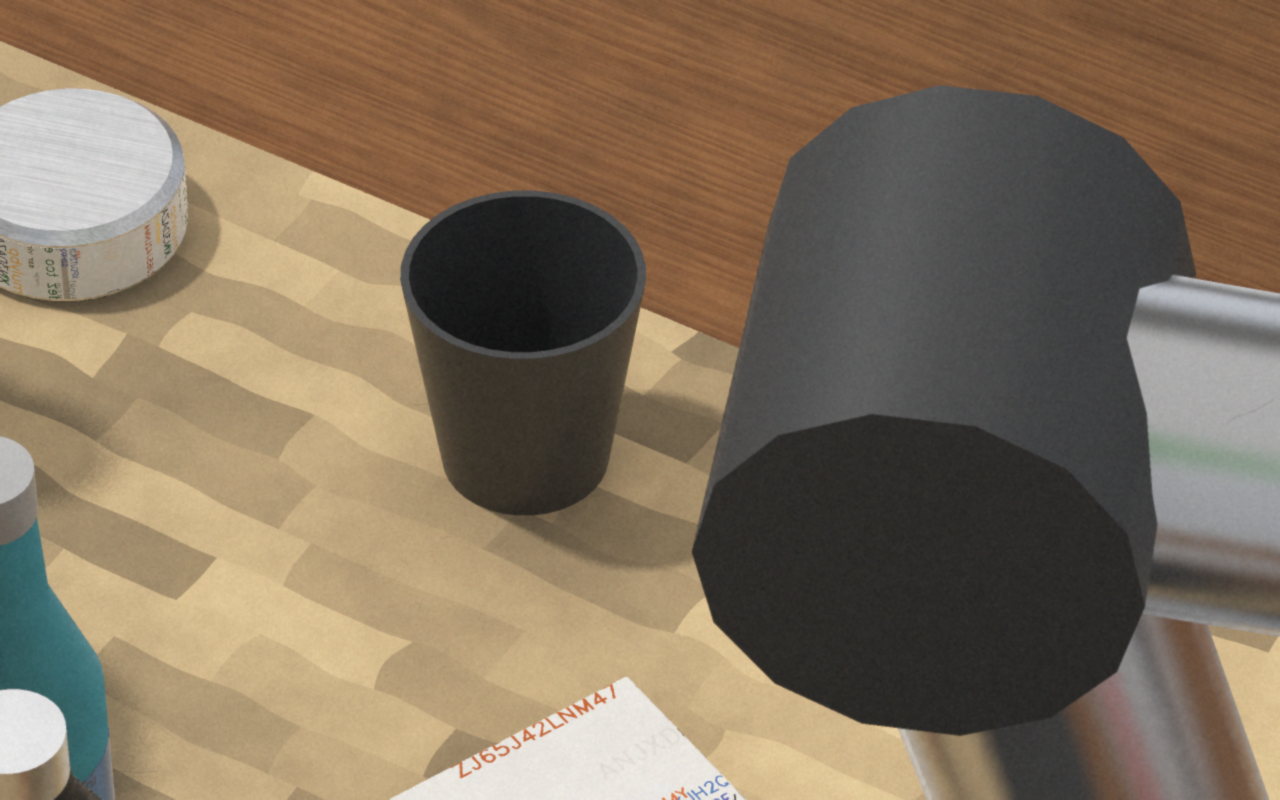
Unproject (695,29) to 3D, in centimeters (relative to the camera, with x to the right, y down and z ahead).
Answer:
(3.2, -21.1, 327.6)

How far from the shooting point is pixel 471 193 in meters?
3.176

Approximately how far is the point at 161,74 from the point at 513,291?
1.259 meters

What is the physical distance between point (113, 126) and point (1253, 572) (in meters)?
0.793

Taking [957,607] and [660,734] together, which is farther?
[660,734]

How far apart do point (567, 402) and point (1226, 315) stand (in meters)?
0.582

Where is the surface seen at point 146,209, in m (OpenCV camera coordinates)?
(-0.178, -0.069, 2.068)

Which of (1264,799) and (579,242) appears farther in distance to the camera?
(579,242)

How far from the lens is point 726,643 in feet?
6.439

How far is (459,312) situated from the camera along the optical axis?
2011 mm

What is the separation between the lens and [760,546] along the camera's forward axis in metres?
1.377

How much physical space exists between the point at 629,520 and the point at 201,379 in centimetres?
16.8

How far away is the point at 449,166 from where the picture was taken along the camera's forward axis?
10.473 feet

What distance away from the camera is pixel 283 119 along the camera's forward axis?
3.219 m

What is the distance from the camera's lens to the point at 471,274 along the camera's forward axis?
2006mm

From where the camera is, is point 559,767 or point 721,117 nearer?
point 559,767

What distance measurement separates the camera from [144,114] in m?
2.103
